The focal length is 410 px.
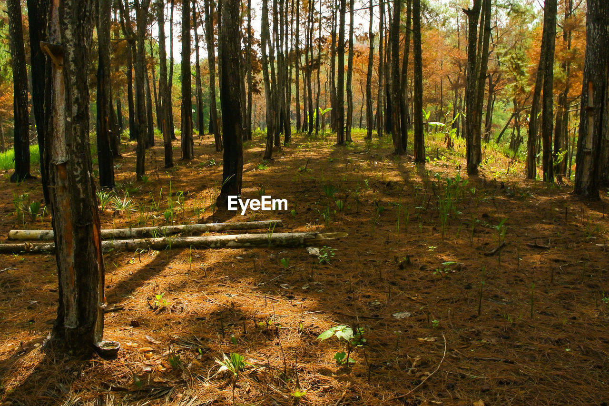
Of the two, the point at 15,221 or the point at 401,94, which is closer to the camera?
the point at 15,221

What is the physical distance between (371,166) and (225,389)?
8.89 meters

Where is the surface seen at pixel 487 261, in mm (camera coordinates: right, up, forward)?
(2102, -671, 4660)

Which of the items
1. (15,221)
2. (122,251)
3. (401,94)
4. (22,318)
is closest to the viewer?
(22,318)

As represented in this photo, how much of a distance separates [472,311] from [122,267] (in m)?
3.68

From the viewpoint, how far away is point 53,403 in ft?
7.90

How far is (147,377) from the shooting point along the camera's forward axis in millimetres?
2672

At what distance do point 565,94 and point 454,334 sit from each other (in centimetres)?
1667

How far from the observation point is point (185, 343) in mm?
3068

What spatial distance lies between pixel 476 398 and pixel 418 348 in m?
0.59

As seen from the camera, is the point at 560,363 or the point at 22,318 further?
the point at 22,318

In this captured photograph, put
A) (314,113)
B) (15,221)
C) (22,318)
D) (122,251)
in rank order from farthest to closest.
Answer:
(314,113), (15,221), (122,251), (22,318)

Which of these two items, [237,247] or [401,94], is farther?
[401,94]

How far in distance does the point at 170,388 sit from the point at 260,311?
3.62 ft

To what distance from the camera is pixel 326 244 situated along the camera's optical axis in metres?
5.35

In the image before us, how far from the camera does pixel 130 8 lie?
14258 millimetres

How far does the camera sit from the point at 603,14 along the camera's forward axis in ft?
22.8

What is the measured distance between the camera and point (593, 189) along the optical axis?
7230mm

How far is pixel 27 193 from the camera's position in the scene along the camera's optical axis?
7.95 metres

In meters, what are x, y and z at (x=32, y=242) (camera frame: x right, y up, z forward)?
(-3.45, -0.49, 5.15)

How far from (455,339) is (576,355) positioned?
806 mm

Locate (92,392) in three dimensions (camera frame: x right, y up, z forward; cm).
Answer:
(-131, -117, 250)

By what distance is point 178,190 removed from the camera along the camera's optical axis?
8.30 m
